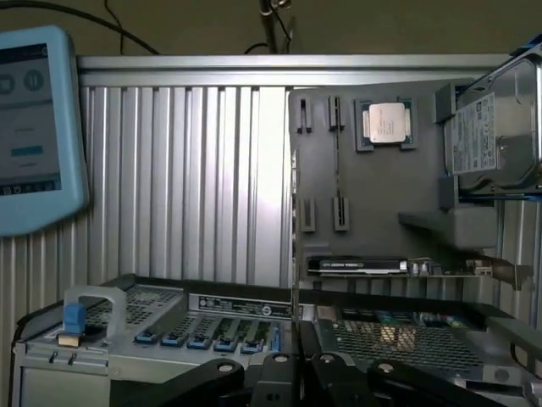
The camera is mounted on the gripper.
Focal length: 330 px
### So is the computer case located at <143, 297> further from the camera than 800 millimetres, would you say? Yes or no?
No.

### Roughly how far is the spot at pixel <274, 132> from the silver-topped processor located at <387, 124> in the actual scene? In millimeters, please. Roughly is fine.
~122 millimetres.

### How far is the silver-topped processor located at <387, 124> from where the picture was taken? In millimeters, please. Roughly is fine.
~349 millimetres.

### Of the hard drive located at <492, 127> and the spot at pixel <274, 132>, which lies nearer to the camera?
The hard drive located at <492, 127>.

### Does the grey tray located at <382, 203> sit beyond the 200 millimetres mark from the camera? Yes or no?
Yes.

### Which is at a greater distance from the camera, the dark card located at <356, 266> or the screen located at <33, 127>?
The screen.

